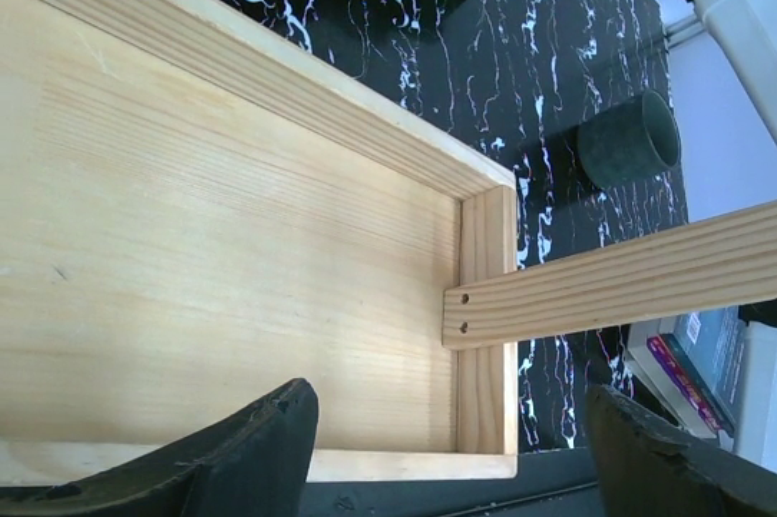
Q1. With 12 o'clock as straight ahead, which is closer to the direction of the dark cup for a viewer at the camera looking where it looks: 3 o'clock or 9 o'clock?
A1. 3 o'clock.

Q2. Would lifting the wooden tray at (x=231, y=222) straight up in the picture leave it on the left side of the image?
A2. Yes.

